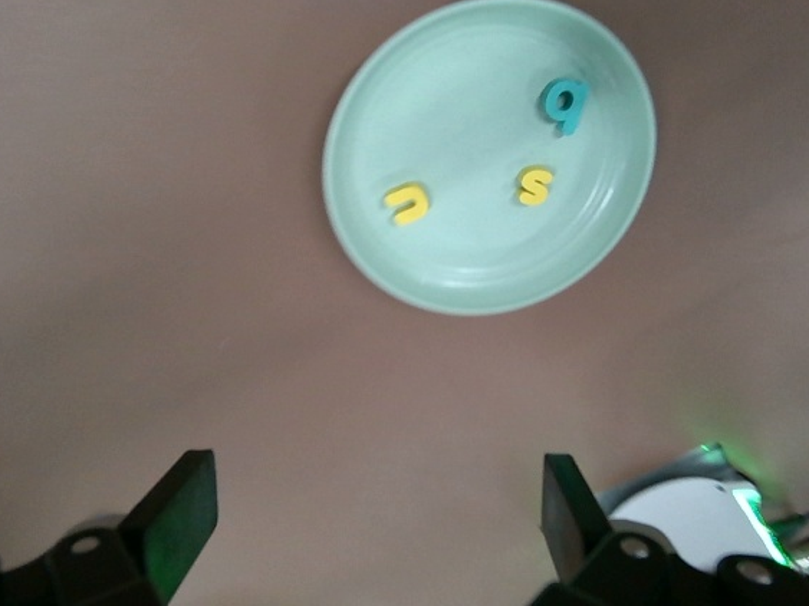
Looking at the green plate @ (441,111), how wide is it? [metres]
0.197 metres.

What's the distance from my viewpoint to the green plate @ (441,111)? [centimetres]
32.6 centimetres.

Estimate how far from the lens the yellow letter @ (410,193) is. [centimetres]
34.6 centimetres.

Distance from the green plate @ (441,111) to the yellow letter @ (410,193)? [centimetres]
5.3 centimetres.

